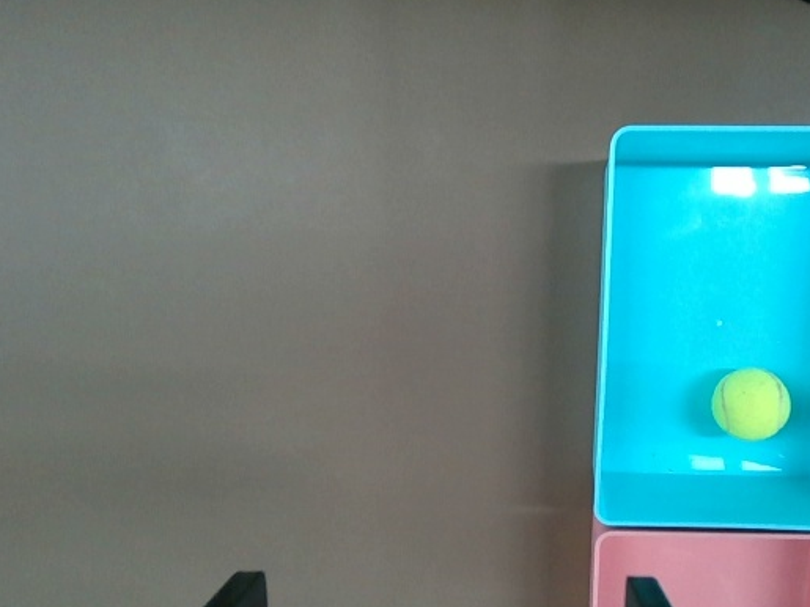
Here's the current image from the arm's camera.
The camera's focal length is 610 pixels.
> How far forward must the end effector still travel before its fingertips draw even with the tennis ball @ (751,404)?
about 361 millimeters
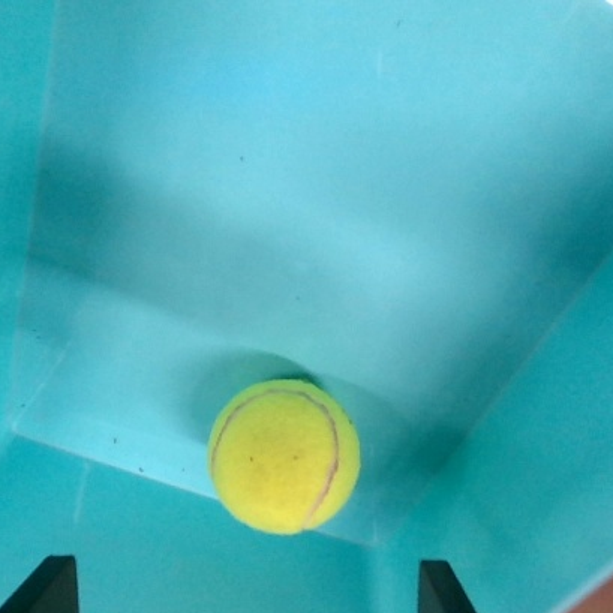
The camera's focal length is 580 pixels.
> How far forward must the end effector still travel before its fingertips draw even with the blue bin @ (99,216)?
about 71 millimeters
